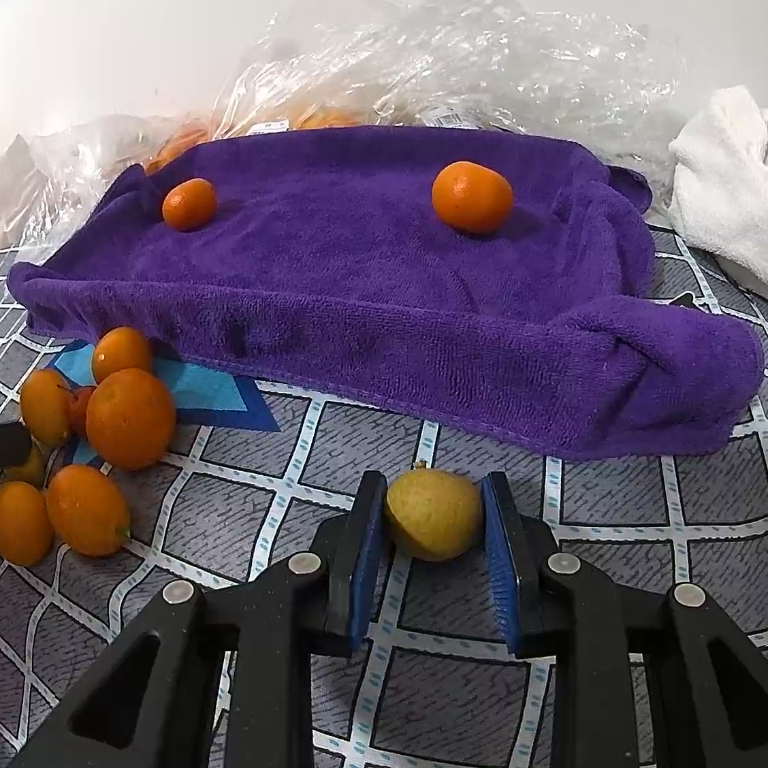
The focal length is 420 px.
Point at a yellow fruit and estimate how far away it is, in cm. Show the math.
Pixel: (431, 508)
Edges: (418, 558), (448, 472)
Apparent size = sqrt((448 - 418)^2 + (558 - 472)^2) = 91 px
True size: about 2.4 cm
Distance from the camera = focal length * true size / apparent size = 420 * 2.4 / 91 = 11.1 cm
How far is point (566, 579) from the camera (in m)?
0.07
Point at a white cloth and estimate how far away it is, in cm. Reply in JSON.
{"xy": [760, 176], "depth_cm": 15.9}
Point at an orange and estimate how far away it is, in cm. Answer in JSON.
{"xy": [472, 198], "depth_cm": 19.3}
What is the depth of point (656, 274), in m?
0.20
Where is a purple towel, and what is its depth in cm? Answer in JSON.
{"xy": [325, 275], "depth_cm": 19.6}
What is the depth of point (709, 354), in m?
0.11
